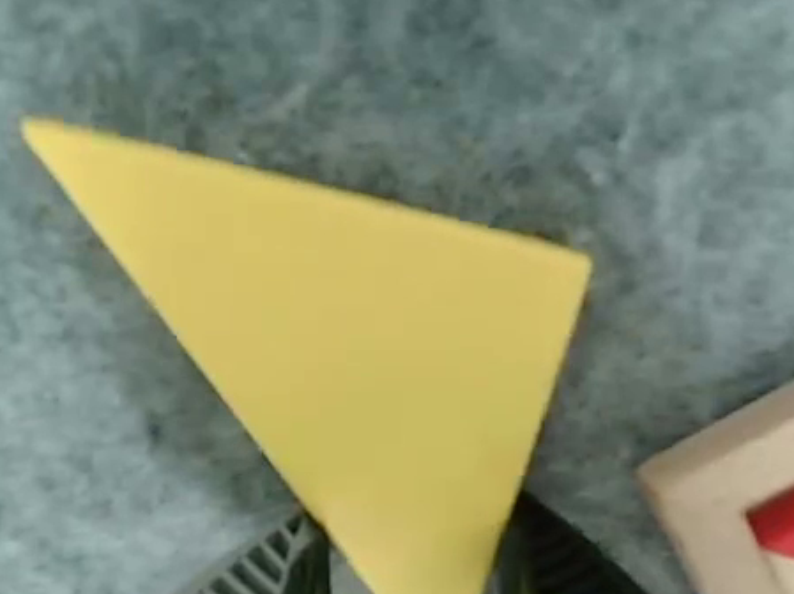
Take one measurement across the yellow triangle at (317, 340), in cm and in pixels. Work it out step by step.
Real size ≈ 4.3 cm
Edge pixels: (230, 408), (470, 224)
Apparent size = sqrt((470 - 230)^2 + (408 - 224)^2) = 302 px
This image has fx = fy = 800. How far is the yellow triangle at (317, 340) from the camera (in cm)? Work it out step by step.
Depth = focal length * real size / apparent size = 800 * 4.3 / 302 = 11.4 cm
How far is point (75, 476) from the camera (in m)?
0.13
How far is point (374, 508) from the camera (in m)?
0.12
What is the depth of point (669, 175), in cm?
11.2
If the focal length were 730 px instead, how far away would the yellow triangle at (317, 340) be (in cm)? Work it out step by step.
Depth = focal length * real size / apparent size = 730 * 4.3 / 302 = 10.4 cm
